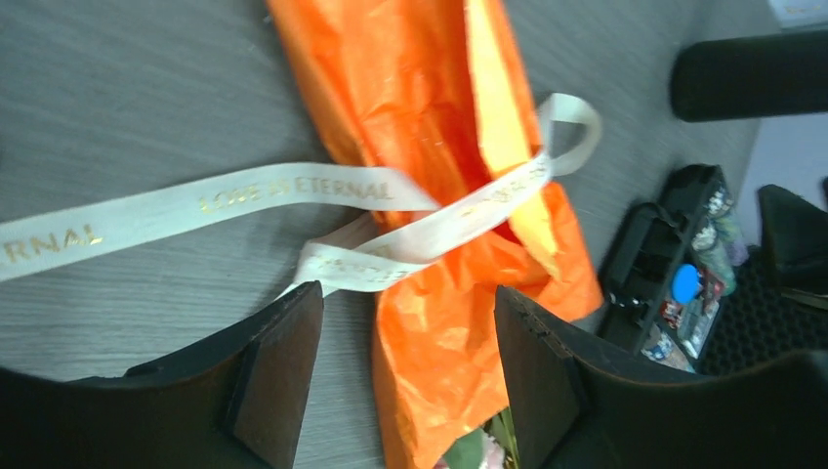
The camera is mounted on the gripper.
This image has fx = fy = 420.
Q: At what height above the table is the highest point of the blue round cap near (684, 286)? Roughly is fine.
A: Its top is 6 centimetres up.
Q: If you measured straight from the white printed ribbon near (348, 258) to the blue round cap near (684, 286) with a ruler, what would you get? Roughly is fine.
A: I get 48 centimetres.
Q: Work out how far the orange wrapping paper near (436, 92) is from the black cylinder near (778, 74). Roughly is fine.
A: ~42 centimetres
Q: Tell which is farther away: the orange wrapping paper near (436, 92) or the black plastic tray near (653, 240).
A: The black plastic tray.
